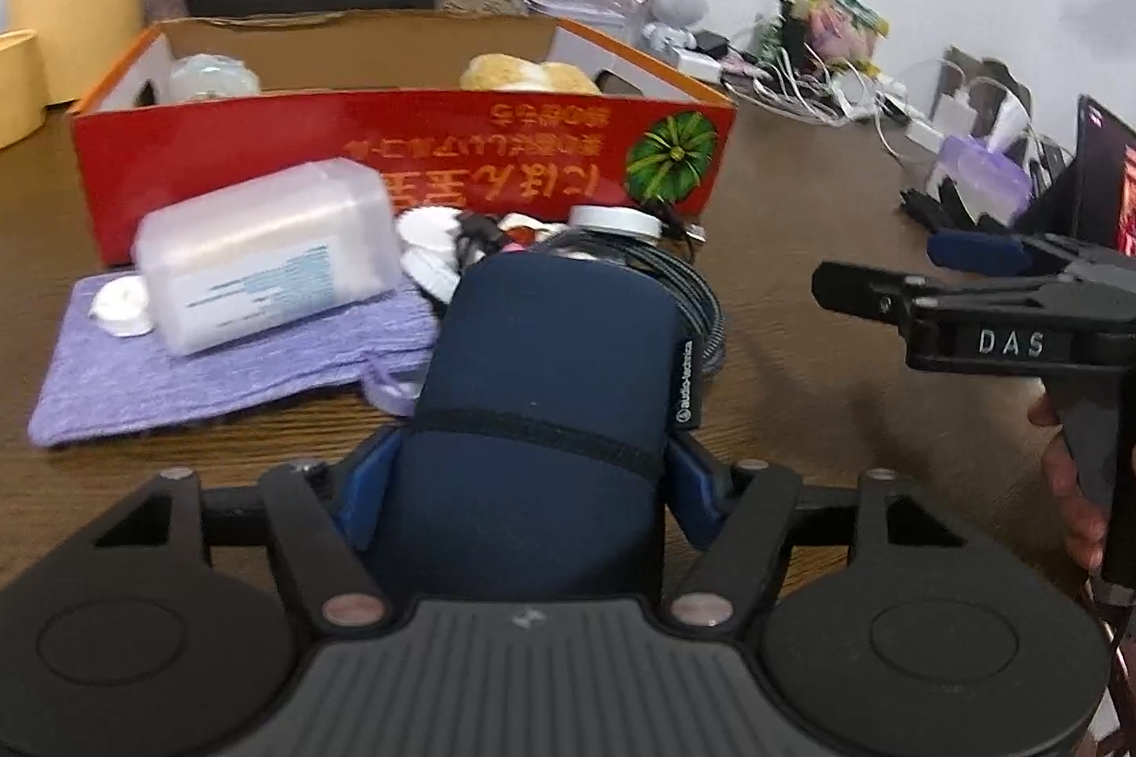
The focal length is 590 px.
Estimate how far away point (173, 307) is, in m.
0.151
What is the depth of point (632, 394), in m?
0.134
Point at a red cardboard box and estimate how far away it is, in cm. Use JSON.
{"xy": [424, 147], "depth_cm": 24.6}
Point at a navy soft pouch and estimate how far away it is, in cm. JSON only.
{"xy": [526, 474], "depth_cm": 11.7}
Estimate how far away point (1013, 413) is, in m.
0.229
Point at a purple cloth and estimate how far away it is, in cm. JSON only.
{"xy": [105, 384], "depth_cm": 15.6}
